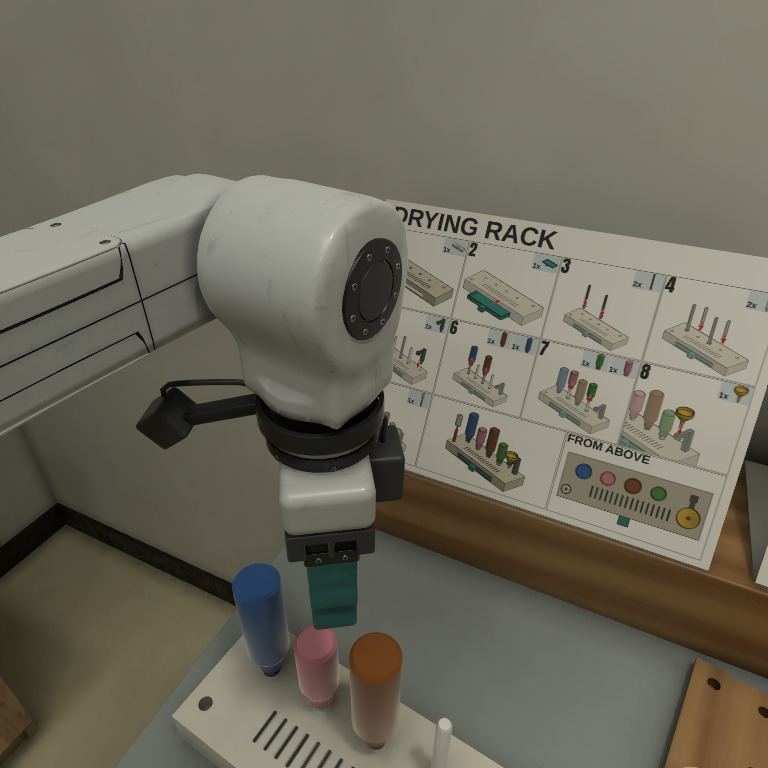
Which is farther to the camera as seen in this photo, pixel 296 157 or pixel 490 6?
pixel 296 157

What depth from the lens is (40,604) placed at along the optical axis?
1.538 m

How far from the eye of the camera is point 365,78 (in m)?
0.661

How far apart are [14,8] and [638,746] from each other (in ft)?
4.023

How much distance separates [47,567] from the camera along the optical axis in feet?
5.366

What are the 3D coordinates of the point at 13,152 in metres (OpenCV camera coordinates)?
(-0.652, -0.407, 0.991)

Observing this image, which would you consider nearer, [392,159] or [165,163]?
[392,159]

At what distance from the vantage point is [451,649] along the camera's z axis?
2.002 feet

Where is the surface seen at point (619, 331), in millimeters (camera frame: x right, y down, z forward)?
(238, -53, 569)

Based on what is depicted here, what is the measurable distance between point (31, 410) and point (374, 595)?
523 mm

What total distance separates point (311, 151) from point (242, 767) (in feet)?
2.244

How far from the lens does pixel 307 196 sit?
0.235 metres

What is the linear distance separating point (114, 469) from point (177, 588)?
394 millimetres

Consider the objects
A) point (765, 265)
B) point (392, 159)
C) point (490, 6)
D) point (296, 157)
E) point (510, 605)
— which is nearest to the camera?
point (765, 265)

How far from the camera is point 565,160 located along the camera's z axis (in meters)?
0.614

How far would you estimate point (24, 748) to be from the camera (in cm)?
124.8

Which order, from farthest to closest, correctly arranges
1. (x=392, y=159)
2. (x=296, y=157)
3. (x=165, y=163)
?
(x=165, y=163) → (x=296, y=157) → (x=392, y=159)

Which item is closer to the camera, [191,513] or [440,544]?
[440,544]

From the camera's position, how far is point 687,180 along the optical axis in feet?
1.884

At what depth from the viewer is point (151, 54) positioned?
30.24 inches

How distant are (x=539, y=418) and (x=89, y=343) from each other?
1.553 feet

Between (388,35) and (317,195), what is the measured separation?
49.8cm

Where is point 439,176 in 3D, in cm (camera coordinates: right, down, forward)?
(6.7, -25.2, 68.3)
